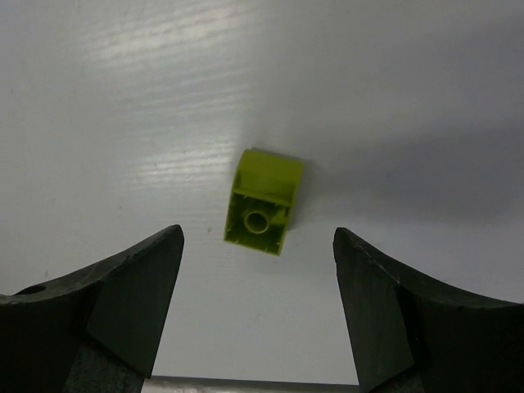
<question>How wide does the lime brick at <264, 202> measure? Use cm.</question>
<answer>3.2cm</answer>
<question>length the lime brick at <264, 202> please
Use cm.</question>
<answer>5.1cm</answer>
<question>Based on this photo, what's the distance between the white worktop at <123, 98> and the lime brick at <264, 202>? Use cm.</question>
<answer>9.6cm</answer>
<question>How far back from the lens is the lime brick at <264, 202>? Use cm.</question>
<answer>16.6cm</answer>
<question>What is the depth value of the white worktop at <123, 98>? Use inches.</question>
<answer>6.9in</answer>
